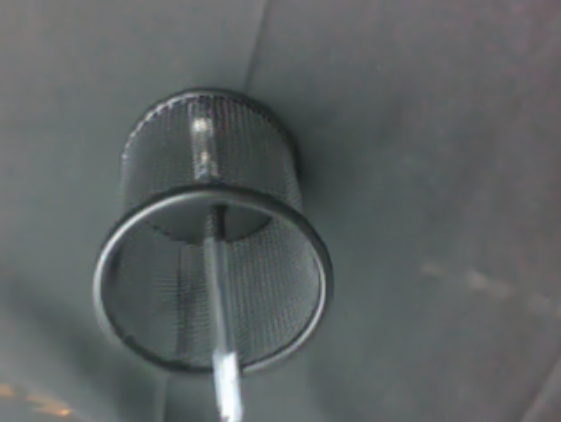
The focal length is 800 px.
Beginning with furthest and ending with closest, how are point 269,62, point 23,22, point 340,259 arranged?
point 340,259 > point 269,62 > point 23,22

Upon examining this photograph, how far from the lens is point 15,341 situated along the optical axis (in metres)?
0.403

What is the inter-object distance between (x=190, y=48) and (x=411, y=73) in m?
0.094

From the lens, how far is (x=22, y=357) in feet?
1.340

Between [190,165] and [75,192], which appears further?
[75,192]

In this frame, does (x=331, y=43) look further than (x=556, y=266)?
No

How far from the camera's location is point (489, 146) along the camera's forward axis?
0.368 m

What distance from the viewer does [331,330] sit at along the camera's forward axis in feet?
1.369

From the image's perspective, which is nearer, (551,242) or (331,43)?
(331,43)

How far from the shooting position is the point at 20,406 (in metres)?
0.427

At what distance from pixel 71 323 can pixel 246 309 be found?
10.6 cm

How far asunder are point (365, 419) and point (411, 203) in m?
0.142

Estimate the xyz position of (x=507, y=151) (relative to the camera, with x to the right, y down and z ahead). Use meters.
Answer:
(0.101, -0.026, 0.371)

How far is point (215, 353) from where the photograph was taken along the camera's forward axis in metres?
0.311

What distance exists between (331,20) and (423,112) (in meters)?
0.060

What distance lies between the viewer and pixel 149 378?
16.69 inches

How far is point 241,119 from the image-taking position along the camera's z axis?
0.330 metres

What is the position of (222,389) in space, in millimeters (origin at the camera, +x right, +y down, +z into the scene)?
(-22, 69, 306)

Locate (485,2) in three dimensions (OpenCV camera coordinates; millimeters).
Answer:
(81, -83, 333)

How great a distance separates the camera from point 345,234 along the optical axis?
0.387 meters

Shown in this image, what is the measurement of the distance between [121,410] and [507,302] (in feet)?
0.698

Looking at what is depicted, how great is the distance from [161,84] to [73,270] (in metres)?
0.107

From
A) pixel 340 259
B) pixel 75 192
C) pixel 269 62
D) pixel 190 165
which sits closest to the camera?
pixel 190 165
